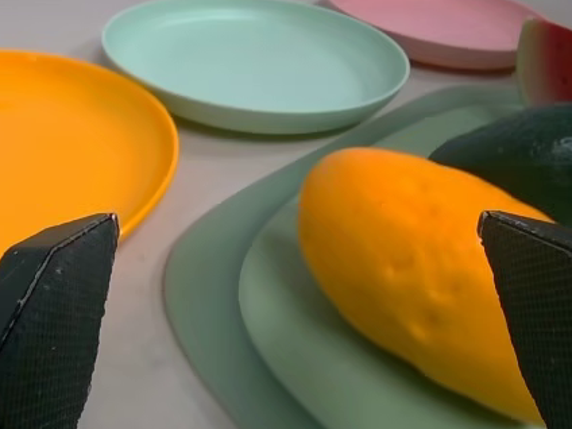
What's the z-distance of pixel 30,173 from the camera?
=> 22 centimeters.
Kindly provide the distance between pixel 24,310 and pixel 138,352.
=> 10 centimeters.
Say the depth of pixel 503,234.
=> 10 centimeters.
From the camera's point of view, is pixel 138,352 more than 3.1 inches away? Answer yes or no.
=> Yes.
